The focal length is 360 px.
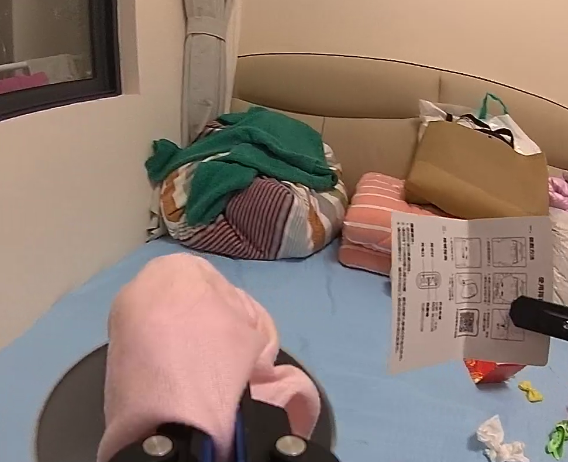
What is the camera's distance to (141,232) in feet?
3.667

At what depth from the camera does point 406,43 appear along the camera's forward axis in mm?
1235

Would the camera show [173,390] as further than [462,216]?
No

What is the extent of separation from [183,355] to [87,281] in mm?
951

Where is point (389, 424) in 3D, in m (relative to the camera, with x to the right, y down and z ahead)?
(0.192, 0.315, 0.529)

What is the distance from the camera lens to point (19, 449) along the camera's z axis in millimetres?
383

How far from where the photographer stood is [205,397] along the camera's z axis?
0.083 meters

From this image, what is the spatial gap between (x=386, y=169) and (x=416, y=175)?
1.322 ft

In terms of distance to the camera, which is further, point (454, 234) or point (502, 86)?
point (502, 86)

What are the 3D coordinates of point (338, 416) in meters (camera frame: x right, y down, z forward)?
(0.101, 0.304, 0.543)

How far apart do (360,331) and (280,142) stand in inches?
24.05

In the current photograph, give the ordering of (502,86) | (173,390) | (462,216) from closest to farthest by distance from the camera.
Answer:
(173,390), (462,216), (502,86)

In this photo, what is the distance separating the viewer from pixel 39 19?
2.428 feet

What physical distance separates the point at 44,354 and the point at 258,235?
63.5cm

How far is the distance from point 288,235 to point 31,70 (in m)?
0.900

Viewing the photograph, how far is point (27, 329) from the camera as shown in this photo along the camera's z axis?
671 millimetres

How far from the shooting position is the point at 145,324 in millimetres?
89

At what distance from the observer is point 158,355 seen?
0.085 meters

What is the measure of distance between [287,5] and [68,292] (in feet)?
4.499

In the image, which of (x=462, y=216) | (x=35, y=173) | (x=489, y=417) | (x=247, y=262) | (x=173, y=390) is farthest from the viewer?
(x=247, y=262)

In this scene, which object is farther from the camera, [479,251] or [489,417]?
[489,417]

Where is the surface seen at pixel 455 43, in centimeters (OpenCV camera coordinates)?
(70.6, -76.3, 117.5)

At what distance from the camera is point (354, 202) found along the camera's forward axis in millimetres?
982
